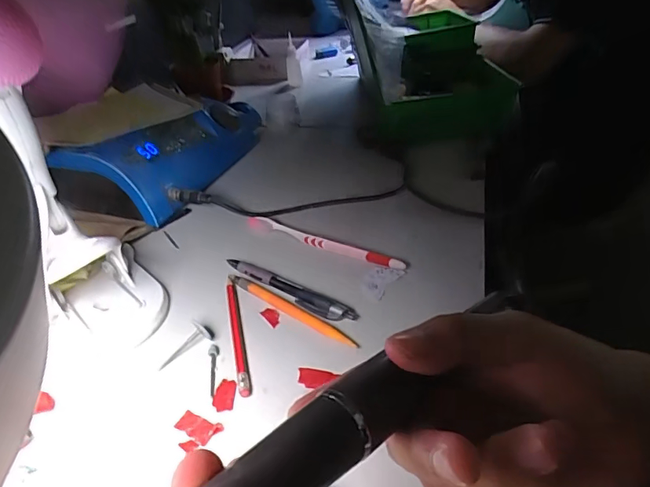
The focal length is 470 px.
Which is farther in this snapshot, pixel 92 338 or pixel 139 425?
pixel 92 338

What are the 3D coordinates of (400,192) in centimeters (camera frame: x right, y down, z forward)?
(8.3, -5.6, 51.6)

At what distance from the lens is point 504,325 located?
0.625ft

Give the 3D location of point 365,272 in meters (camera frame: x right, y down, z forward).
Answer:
(0.036, 0.026, 0.418)

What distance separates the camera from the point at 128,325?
0.384m

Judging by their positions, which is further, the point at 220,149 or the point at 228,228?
the point at 220,149

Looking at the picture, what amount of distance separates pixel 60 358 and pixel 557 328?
0.343 meters

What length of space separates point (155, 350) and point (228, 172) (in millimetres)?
297

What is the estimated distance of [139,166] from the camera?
0.504 meters

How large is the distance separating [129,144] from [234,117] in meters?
0.175

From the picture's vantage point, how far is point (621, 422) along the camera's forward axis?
0.195 meters

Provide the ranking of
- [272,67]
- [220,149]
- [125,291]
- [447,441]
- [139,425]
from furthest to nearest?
[272,67] > [220,149] > [125,291] > [139,425] > [447,441]

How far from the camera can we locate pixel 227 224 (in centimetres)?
49.8

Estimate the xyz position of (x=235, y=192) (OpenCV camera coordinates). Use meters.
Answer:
(-0.116, -0.066, 0.606)

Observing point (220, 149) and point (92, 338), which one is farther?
point (220, 149)

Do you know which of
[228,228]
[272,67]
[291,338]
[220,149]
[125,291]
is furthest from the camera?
[272,67]

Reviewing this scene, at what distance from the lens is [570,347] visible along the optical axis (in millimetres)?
195

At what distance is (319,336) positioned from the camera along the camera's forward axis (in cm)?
35.9

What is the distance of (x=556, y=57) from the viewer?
2.842 ft

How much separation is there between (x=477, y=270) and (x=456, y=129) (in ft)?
1.033

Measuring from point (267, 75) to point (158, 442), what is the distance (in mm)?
833

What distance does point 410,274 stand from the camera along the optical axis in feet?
1.360

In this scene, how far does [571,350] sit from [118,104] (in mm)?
651
